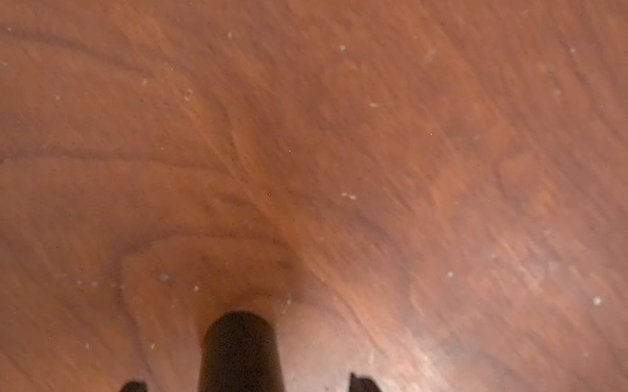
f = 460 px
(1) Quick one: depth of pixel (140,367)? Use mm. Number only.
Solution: 123
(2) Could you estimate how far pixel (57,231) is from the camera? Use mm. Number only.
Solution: 114
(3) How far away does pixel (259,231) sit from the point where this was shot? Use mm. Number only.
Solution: 123
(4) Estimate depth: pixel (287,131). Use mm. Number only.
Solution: 120
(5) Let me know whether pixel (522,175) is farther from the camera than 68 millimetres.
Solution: yes
